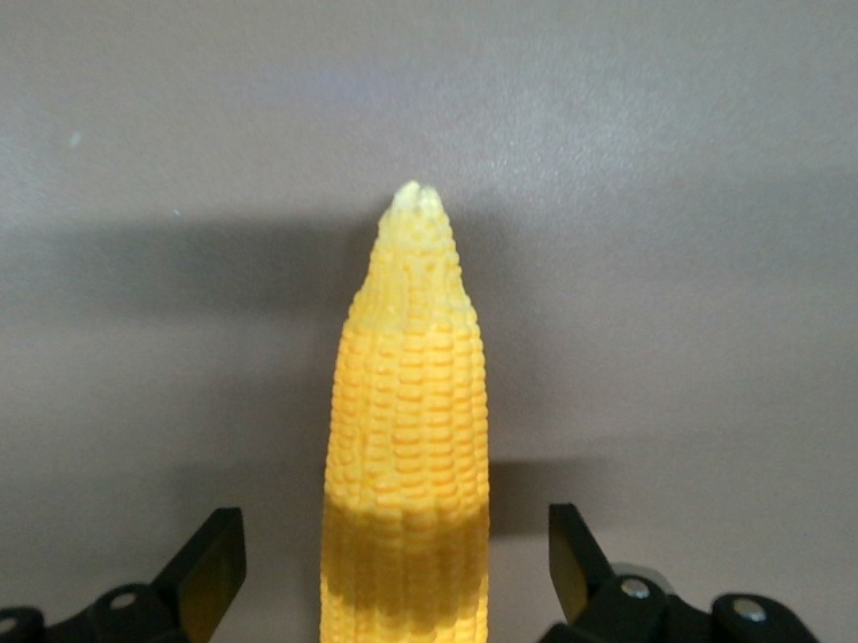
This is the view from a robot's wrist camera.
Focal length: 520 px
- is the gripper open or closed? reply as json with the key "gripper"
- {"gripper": "open"}
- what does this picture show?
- a yellow corn cob on a plain grey surface, between the two black fingers of an open gripper.
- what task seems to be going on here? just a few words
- picking up a corn cob, it seems
- Please report the distance between the fingertips and the cob at x=405, y=454. Give it in centimetres. A rough figure will do. Say it as you would aloud.
- four centimetres
